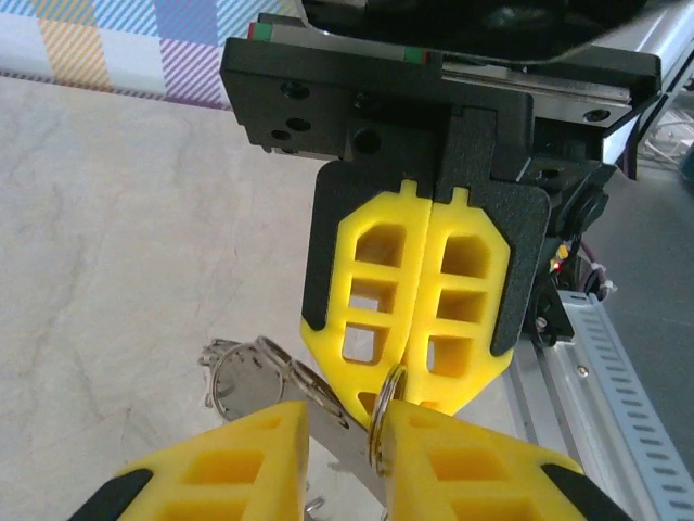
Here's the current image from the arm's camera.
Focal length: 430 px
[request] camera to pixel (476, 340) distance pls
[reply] About 3.8 inches
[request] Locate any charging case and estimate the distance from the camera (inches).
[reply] I can't tell, because I don't see any charging case.
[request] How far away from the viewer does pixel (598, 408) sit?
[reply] About 13.6 inches
